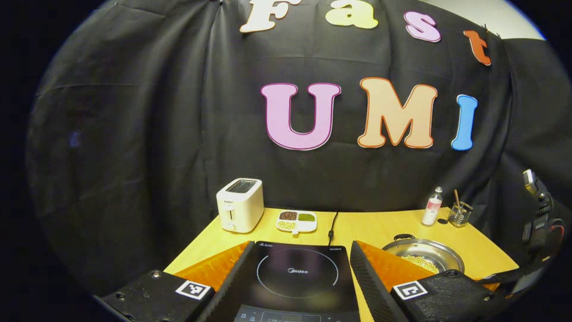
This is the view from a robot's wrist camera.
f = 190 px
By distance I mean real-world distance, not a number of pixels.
Input: How far is point (326,262) located from point (457,175)?
Output: 73.1 centimeters or so.
Input: How far is point (436,159) located from point (245,158)?
Output: 81.8 centimeters or so.
Input: How far is point (245,200) located from point (247,53)?
Output: 67.5 centimeters or so.
Input: I'd like the distance from the camera to point (326,262).
Output: Point (326,262) sits about 41.5 centimeters away.
Input: How far away does point (436,159) sit from the point where this was shot?
Output: 60.6 centimeters or so.
Input: Is point (457,175) out past 29 centimeters from the camera? True or false?
Output: true
Input: Tell me the distance from the viewpoint to point (272,162).
Output: 78.1 centimeters.
Input: How much farther from the viewer is point (245,158) than point (245,200)?
Output: 20.3 centimeters.
